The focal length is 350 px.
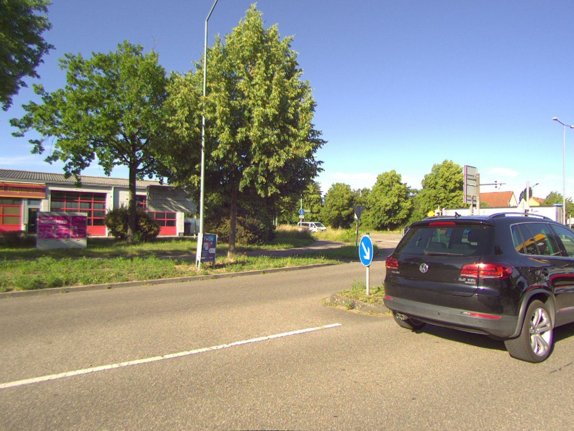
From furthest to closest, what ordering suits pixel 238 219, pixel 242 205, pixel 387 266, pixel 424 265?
pixel 242 205 → pixel 238 219 → pixel 387 266 → pixel 424 265

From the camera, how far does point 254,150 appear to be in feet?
39.2

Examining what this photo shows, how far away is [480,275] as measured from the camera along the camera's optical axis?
13.5 feet

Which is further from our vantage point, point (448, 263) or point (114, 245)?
point (114, 245)

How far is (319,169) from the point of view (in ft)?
45.9

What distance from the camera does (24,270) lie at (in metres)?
9.18

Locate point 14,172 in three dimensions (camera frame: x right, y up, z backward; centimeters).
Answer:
(-2087, 313, -2591)

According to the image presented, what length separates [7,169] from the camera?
92.1ft

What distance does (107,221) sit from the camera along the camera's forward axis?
18741 mm

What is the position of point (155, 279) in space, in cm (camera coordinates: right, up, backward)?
(-371, -172, -969)

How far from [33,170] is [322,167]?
29145mm

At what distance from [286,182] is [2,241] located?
13.8 m

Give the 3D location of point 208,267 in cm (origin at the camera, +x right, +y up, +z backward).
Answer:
(-257, -164, -1144)

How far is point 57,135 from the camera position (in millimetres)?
15854

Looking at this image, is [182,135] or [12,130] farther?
[12,130]

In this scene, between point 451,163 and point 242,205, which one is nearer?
point 242,205

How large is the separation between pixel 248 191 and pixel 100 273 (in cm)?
781

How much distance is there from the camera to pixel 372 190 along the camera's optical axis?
73.3m

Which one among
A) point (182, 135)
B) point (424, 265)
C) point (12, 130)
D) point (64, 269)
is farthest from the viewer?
point (12, 130)

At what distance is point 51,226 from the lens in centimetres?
1551

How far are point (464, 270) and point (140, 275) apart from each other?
27.5ft

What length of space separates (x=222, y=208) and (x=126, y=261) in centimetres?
1172

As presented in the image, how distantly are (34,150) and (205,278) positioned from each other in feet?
39.3
